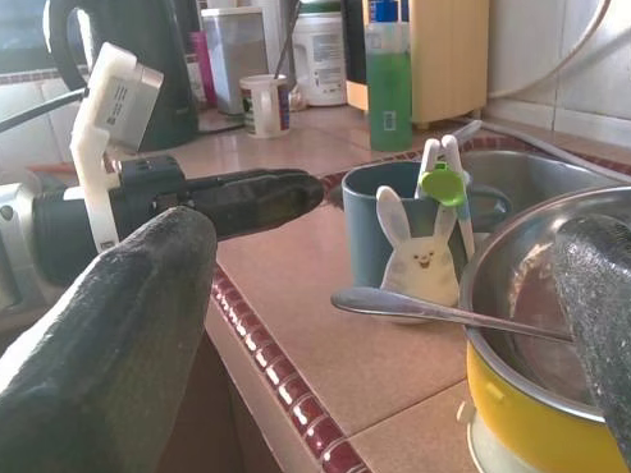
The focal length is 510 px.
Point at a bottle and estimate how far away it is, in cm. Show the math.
Position in the image: (389, 93)
Edges: (366, 72), (410, 70)
Size in pixels = sqrt((410 - 366)^2 + (72 - 70)^2) = 44 px
Actual size: about 5.9 cm
Depth = focal length * actual size / size in pixels = 510 * 5.9 / 44 = 68.4 cm
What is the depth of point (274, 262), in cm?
44.4
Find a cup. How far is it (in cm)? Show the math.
Position in the image: (264, 91)
Edges: (243, 109), (288, 103)
Size in pixels = sqrt((288 - 243)^2 + (109 - 103)^2) = 45 px
Actual size: about 7.5 cm
Depth = focal length * actual size / size in pixels = 510 * 7.5 / 45 = 85.0 cm
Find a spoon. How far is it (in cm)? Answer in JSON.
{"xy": [364, 301], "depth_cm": 23.9}
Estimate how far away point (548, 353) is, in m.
0.22
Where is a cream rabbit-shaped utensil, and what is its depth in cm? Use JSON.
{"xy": [420, 270], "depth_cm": 31.8}
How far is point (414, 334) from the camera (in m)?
0.34
